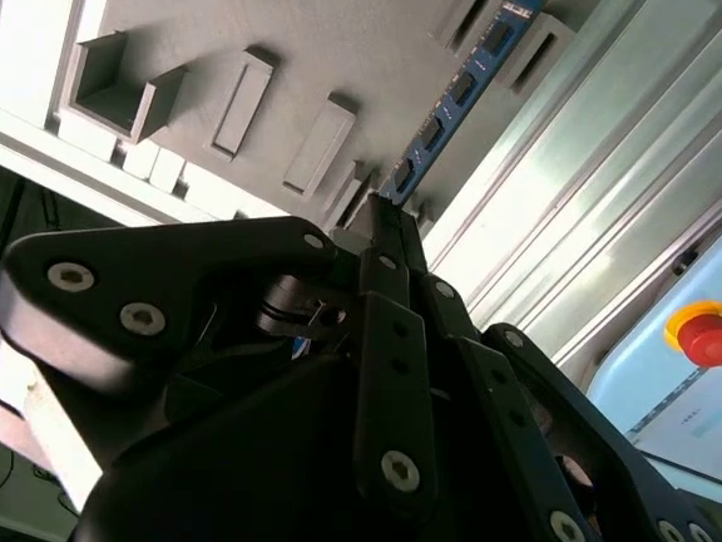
Given 12 centimeters, is the grey tray seen at (365, 43) nearer the camera than that? Write 1 for yes and 0 for no.
Answer:
0
Checking: how far is pixel (109, 331) from my camera right now in cm?
Answer:
6.7 centimeters
How far off is pixel (528, 442) from whoever took this picture in cm?
Answer:
8.0 centimeters
Pixel (440, 398) or pixel (693, 266): which one is farther away from the camera?
Answer:
pixel (693, 266)
Say the depth of the red push-button seen at (710, 339). Give it in cm.
Answer:
27.2 centimeters
What's the distance from my viewpoint to pixel (349, 290) in cm?
Answer:
11.2 centimeters
